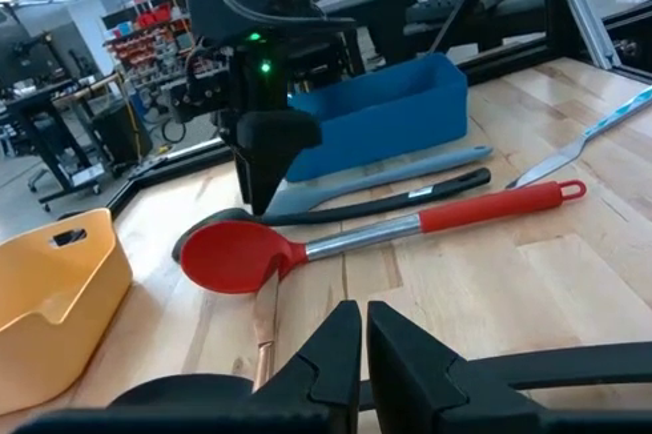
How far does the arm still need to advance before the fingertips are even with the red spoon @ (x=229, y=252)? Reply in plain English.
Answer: The forward offset of the red spoon @ (x=229, y=252) from the gripper's fingertips along the gripper's pointing direction is 258 millimeters.
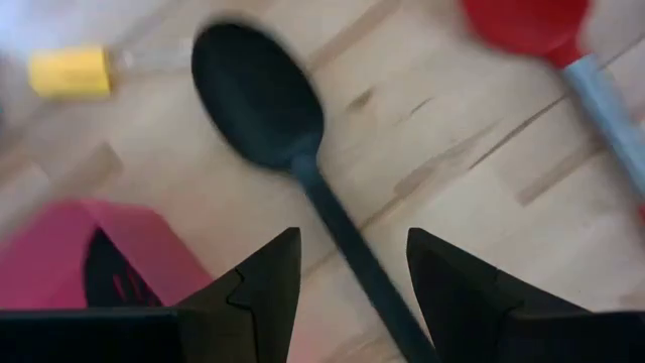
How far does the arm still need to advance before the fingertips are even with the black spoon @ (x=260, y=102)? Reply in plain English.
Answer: The forward offset of the black spoon @ (x=260, y=102) from the gripper's fingertips along the gripper's pointing direction is 111 millimeters.
